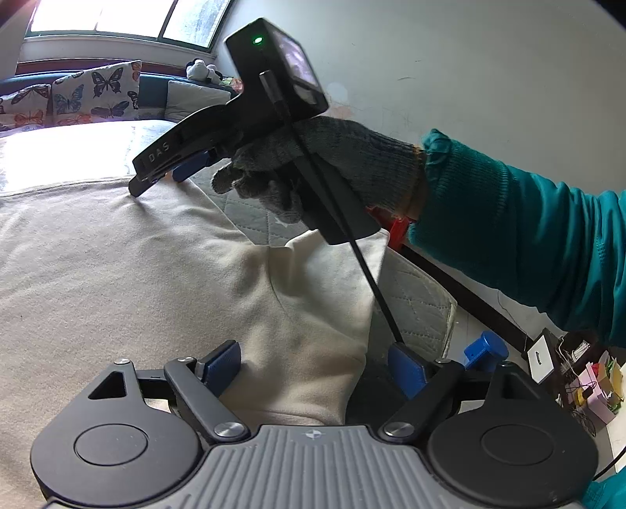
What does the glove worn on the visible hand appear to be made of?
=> Grey knitted fabric
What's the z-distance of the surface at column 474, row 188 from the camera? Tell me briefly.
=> Around 0.192 meters.
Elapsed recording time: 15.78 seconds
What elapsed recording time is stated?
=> The stated elapsed recording time is 15.78 seconds.
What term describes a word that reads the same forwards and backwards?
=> A palindrome
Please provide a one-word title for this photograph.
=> Handling
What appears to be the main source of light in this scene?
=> Daylight from a window
